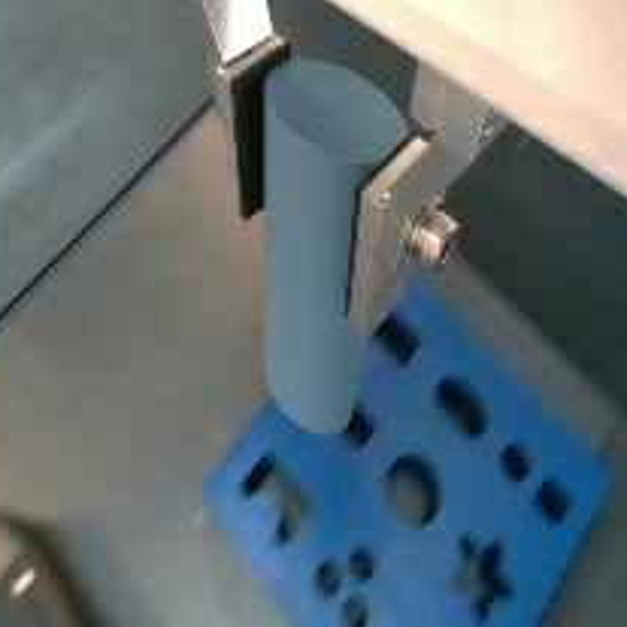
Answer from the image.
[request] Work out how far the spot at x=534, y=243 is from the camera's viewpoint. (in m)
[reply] around 0.426m
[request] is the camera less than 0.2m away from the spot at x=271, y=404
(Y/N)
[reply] N
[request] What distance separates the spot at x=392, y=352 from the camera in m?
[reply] around 0.450m
